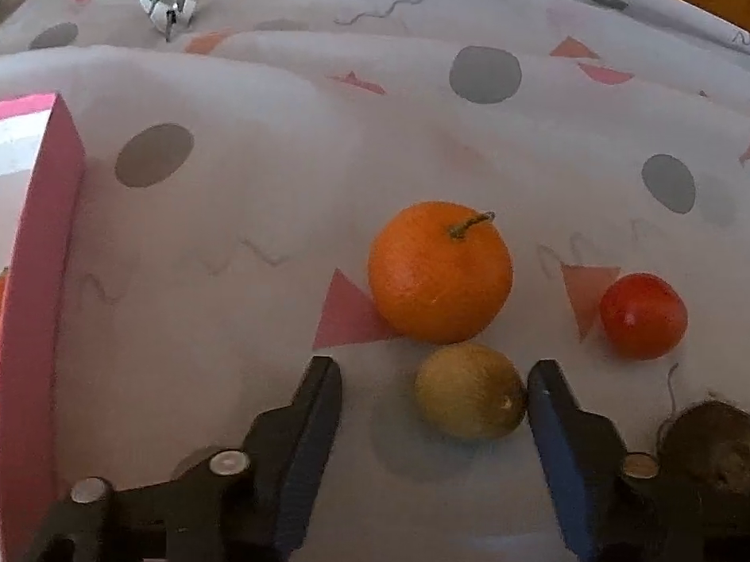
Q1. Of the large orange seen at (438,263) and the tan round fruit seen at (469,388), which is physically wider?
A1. the large orange

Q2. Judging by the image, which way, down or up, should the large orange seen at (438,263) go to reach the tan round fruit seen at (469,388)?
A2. down

